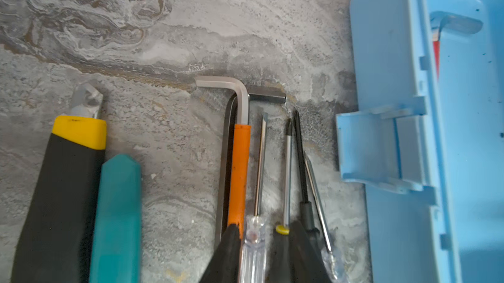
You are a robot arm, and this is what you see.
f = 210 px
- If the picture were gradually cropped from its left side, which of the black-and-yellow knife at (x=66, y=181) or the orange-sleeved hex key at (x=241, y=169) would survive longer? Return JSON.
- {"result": "the orange-sleeved hex key"}
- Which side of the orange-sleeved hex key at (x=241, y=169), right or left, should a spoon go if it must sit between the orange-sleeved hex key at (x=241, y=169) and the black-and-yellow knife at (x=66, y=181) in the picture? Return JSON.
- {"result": "left"}
